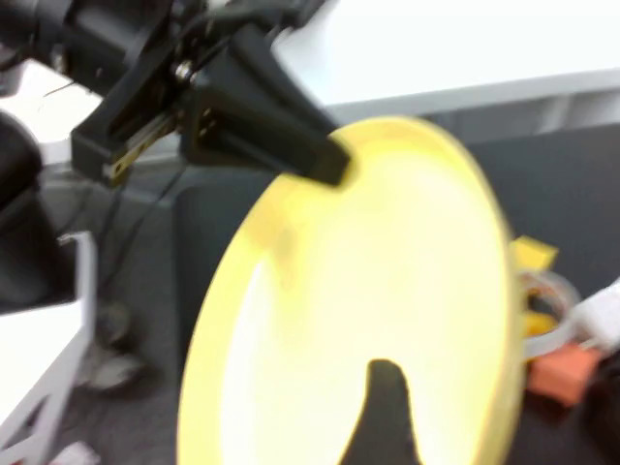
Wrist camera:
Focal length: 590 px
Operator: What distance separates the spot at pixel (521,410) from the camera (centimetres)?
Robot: 46.6 cm
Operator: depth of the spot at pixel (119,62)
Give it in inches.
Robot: 9.1 in
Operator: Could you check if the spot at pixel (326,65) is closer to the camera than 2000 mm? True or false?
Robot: true
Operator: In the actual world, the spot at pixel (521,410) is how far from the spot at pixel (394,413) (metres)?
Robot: 0.417 m
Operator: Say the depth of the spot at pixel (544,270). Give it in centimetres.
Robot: 54.9 cm
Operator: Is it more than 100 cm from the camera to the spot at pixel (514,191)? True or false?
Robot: false
